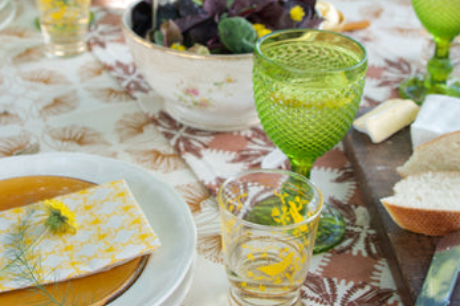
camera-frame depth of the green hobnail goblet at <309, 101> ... 72.2 cm
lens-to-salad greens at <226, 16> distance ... 88.0 cm
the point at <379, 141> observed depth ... 84.7 cm
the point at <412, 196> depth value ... 74.6 cm
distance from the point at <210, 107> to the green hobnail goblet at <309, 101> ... 17.6 cm
